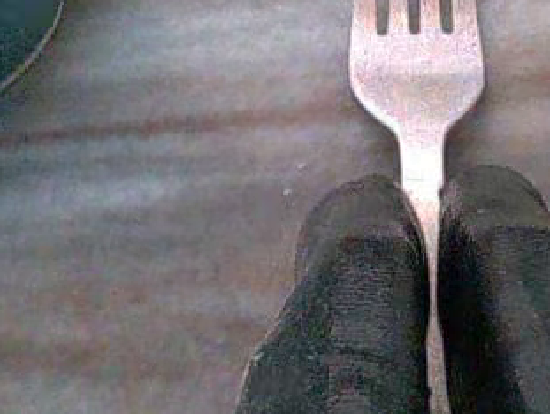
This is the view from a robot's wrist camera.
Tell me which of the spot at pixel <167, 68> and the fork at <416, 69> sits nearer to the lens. the fork at <416, 69>
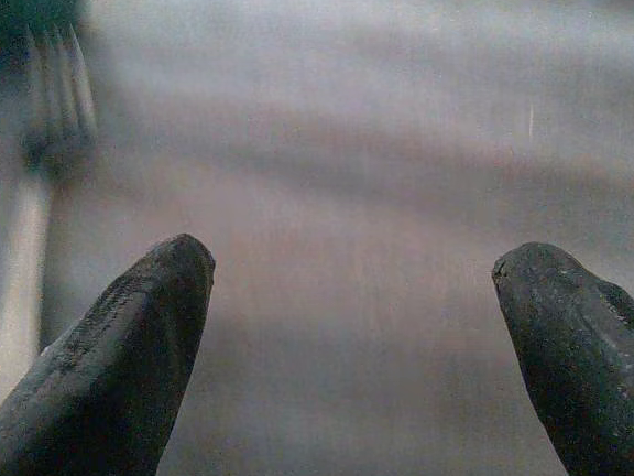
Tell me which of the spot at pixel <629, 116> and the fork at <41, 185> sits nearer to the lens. the fork at <41, 185>
